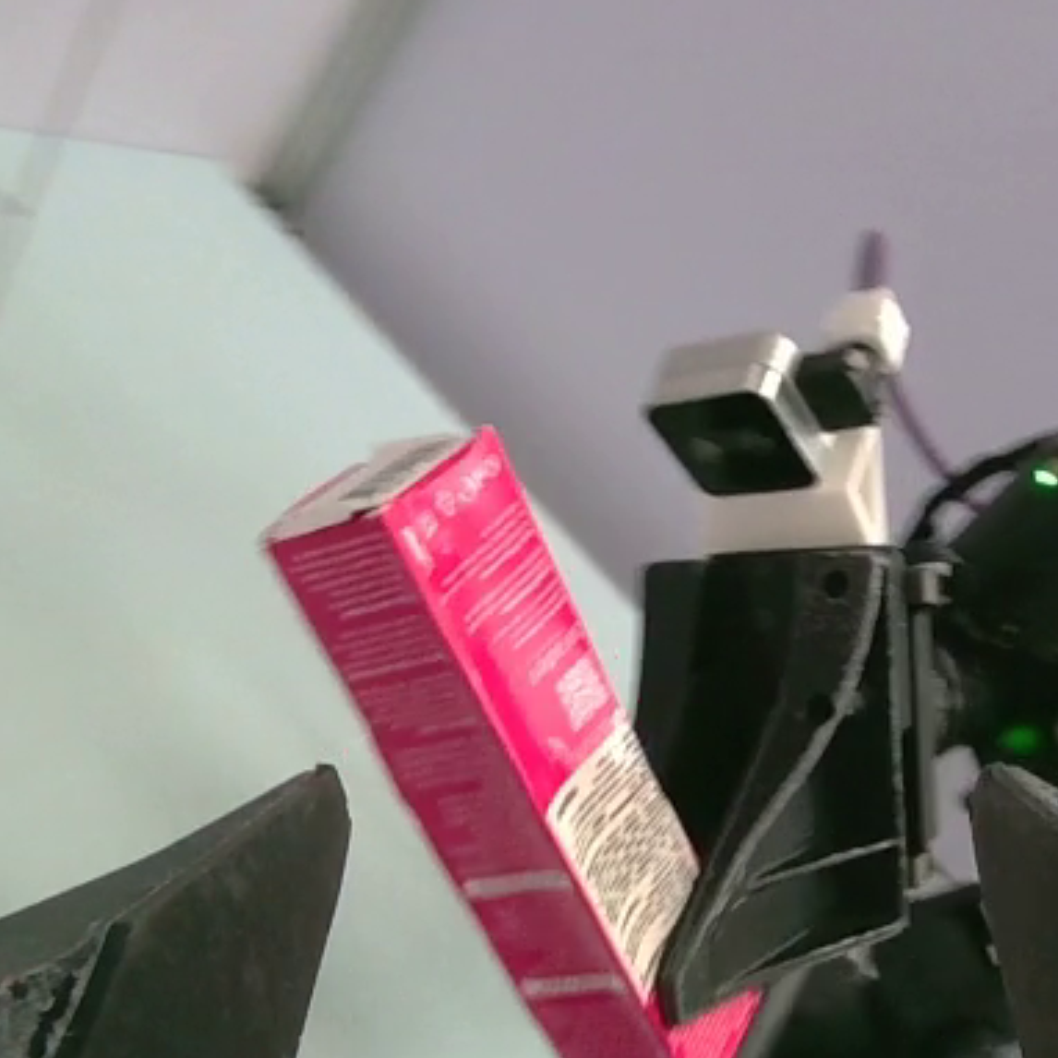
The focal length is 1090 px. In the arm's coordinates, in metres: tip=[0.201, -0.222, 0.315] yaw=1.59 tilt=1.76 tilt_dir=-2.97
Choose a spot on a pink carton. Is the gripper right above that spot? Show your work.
Pink carton: at (416, 563)
Spot straight below the gripper: below the image
Gap right in the image ≈ -0.036 m
Gap up in the image ≈ 0.056 m
Image right, in the arm's axes = (cos(yaw), sin(yaw)) = (cos(1.59), sin(1.59)) = (-0.019, 1.000)
Image up, in the arm's axes = (-sin(yaw), cos(yaw)) = (-1.000, -0.019)
Move = gap right * image right + gap up * image up = -0.036 * (-0.019, 1.000) + 0.056 * (-1.000, -0.019) = (-0.055, -0.037) m
Target = tip + move = (0.201, -0.222) + (-0.055, -0.037) = (0.146, -0.259) m
Distance to move = sqrt((-0.055)^2 + (-0.037)^2) = 0.066 m
Lined up (within 0.02 m)? 0.066 >= 0.02, so no
